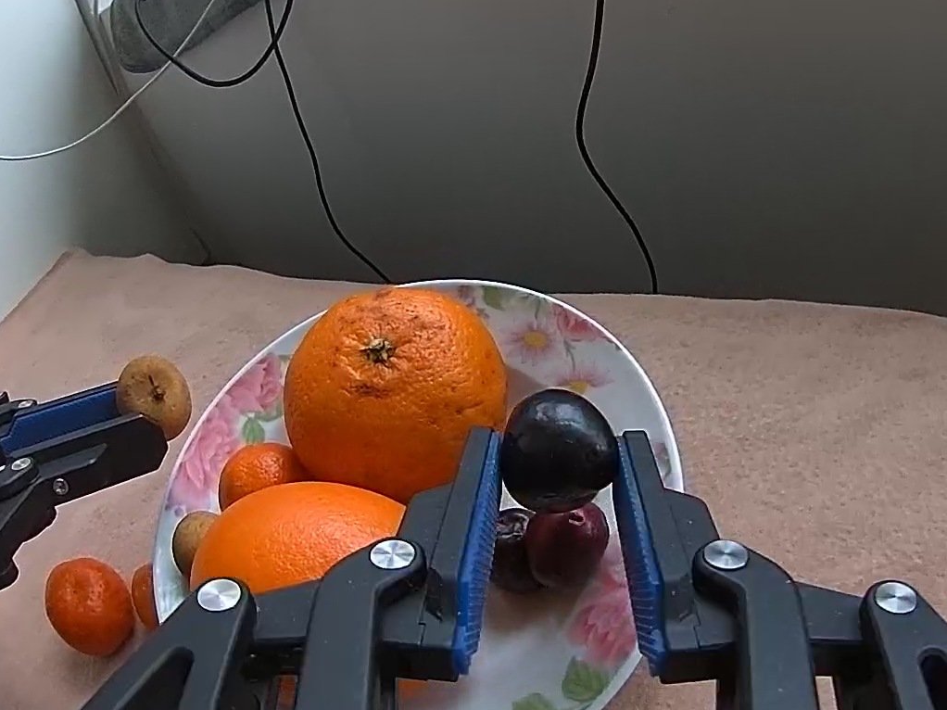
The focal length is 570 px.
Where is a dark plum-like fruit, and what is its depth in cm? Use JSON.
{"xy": [559, 450], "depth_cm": 10.9}
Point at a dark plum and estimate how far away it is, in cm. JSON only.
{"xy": [512, 567], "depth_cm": 14.1}
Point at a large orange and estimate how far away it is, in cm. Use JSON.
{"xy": [395, 374], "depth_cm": 15.1}
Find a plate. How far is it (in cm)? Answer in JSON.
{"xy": [554, 655], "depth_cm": 12.4}
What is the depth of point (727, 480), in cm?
17.1
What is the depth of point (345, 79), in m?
0.350
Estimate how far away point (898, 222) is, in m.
0.313
